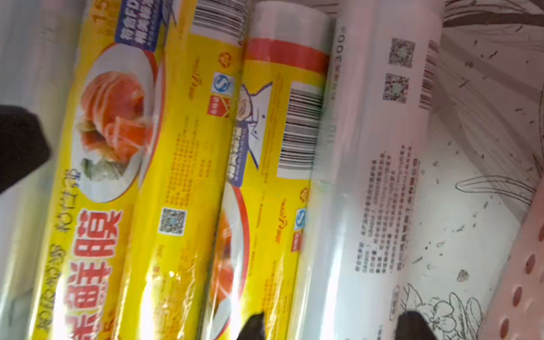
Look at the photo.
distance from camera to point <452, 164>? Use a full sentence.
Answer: Point <452, 164> appears at a camera distance of 181 millimeters.
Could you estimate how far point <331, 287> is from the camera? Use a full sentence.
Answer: Point <331, 287> has a depth from the camera of 155 millimeters.
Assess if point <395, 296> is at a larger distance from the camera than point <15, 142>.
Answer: Yes
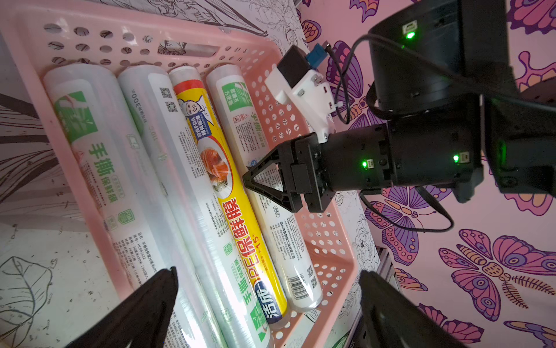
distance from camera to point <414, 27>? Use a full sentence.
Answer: Point <414, 27> appears at a camera distance of 109 millimeters.
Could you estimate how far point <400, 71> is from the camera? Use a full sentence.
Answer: Point <400, 71> has a depth from the camera of 121 millimeters.
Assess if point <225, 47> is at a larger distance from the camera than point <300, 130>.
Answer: No
